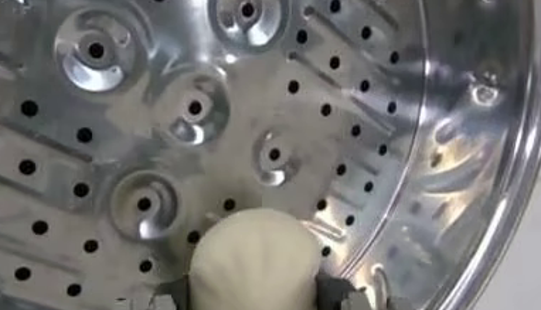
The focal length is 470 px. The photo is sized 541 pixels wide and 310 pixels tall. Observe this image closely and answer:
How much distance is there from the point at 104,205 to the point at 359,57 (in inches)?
6.15

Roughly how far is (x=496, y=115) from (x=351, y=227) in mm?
99

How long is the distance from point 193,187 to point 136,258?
45mm

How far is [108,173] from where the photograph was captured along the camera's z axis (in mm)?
210

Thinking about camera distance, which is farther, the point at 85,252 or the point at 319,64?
the point at 319,64

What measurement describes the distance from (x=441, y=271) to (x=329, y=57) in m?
0.124

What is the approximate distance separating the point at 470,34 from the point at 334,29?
72 millimetres

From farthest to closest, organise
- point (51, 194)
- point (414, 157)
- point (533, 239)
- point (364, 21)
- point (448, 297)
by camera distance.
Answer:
point (533, 239) → point (414, 157) → point (364, 21) → point (448, 297) → point (51, 194)

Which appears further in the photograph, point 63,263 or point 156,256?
point 156,256

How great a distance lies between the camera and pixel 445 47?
27.3cm

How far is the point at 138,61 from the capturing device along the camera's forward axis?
205 mm

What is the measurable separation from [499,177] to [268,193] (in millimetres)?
116

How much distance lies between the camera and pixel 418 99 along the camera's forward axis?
28.9cm

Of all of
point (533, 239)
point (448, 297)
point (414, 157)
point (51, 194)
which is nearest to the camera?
point (51, 194)

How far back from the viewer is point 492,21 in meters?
0.243

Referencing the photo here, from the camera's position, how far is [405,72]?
0.924ft

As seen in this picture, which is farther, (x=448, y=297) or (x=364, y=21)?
(x=364, y=21)

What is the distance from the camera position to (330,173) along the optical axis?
0.893 ft

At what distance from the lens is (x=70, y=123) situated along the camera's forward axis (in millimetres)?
196

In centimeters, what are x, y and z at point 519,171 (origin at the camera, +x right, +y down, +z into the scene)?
(11.9, 0.9, 23.4)

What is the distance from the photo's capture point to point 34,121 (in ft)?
0.621

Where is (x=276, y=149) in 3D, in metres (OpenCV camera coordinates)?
(0.003, -0.003, 0.251)

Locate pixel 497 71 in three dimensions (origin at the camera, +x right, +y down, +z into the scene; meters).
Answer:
(0.113, -0.041, 0.245)
